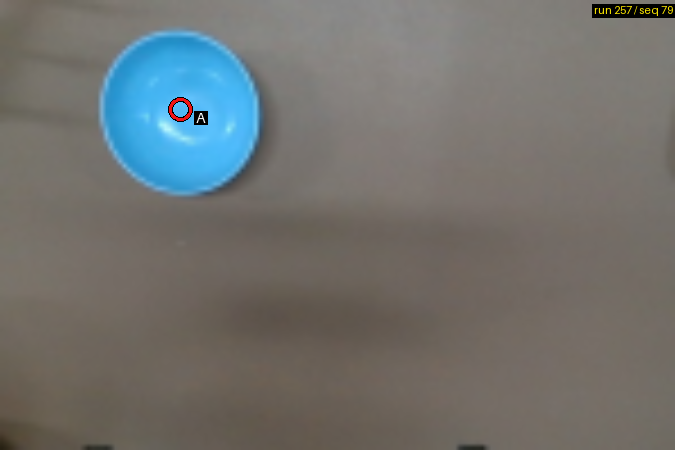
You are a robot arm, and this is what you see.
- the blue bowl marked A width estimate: 13.7 centimetres
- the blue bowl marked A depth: 52.9 centimetres
